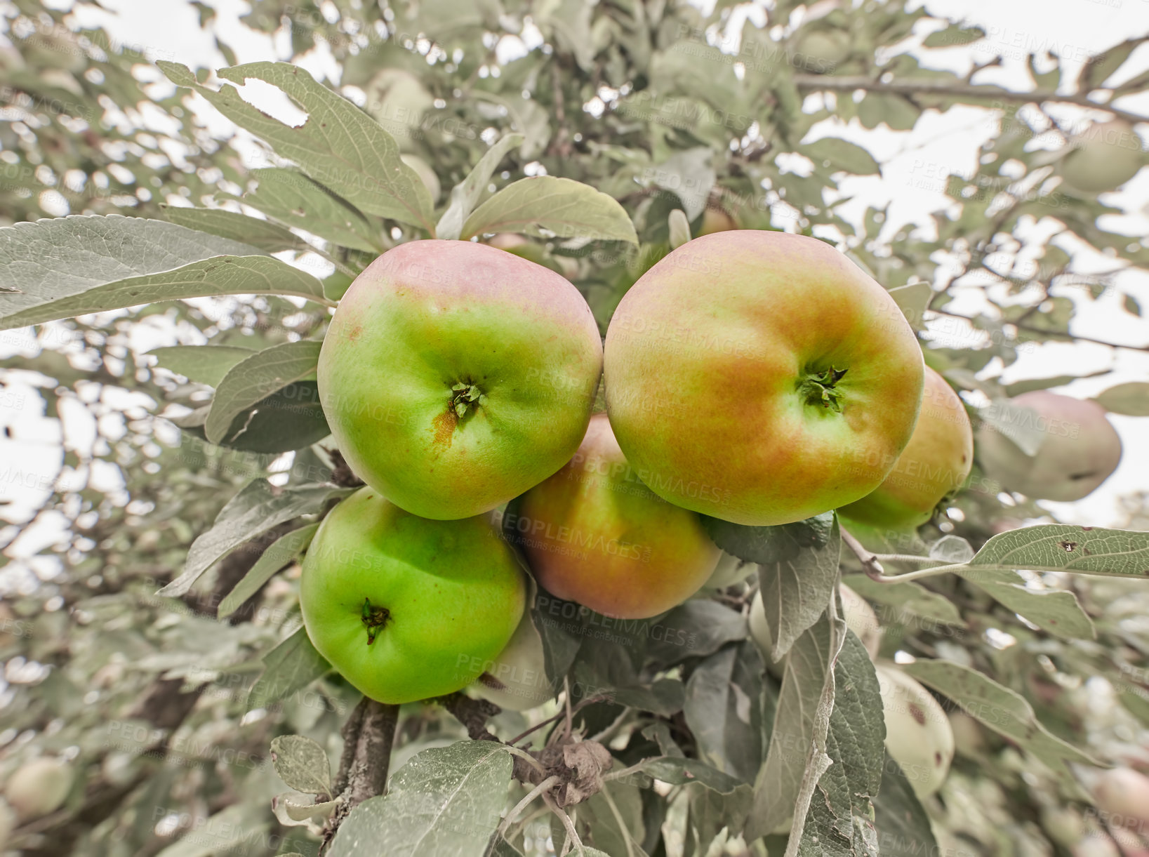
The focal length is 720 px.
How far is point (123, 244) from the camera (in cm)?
17.6
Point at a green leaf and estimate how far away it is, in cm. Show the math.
Position in the image: (323, 140)
Edge pixels: (162, 60), (431, 209)
Size in pixels = √((431 - 162)² + (209 - 60)²) = 308 px
Physical size ≈ 8.7 cm
Depth = focal length × physical size / size in pixels = 720 × 8.7 / 308 = 20.3 cm
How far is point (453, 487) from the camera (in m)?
0.168
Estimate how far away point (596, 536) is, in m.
0.201
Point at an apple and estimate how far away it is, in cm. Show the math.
Position in the image: (761, 377)
Edge pixels: (607, 349), (919, 404)
Size in pixels = √((919 - 607)² + (404 - 349)²) = 317 px
Physical size ≈ 7.2 cm
Depth = focal length × physical size / size in pixels = 720 × 7.2 / 317 = 16.4 cm
